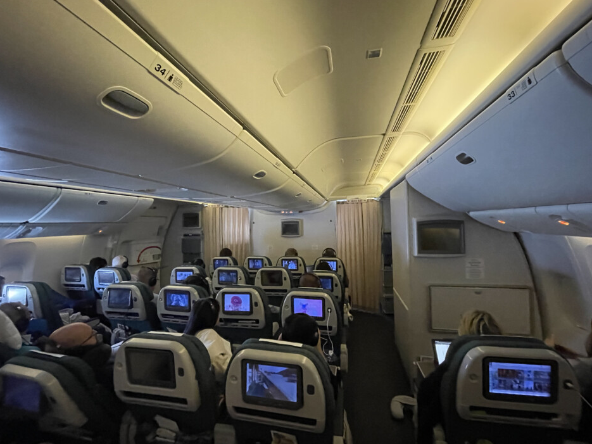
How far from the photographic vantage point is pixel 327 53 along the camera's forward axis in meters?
1.24

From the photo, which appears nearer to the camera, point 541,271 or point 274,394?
point 274,394

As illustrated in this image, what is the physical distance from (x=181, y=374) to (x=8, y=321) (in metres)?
1.85

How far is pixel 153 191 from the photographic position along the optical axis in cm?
401

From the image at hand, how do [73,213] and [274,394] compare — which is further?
[73,213]

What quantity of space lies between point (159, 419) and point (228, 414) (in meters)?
0.58

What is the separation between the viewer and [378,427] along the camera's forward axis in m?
3.29

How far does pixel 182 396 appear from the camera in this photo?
183cm

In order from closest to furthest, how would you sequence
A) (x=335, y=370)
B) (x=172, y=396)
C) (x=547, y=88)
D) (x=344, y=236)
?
(x=547, y=88) → (x=172, y=396) → (x=335, y=370) → (x=344, y=236)

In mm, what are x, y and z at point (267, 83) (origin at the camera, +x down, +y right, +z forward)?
(-690, -143, 1319)

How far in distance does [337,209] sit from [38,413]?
7.33 m

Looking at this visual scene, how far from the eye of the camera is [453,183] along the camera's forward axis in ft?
8.56

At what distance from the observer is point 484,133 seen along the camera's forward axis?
1.54 meters

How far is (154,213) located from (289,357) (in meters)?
7.81

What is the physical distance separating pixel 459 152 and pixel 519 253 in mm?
2689

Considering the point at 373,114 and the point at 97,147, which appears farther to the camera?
the point at 373,114

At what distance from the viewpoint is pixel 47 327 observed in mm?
4180

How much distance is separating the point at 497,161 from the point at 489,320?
1519 millimetres

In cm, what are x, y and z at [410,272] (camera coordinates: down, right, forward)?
(71, 164, 387)

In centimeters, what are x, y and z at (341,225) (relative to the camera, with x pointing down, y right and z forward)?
(11, 138, 821)

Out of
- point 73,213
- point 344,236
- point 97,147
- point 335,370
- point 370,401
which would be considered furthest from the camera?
point 344,236

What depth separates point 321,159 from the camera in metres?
3.35

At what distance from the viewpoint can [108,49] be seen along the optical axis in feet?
2.52
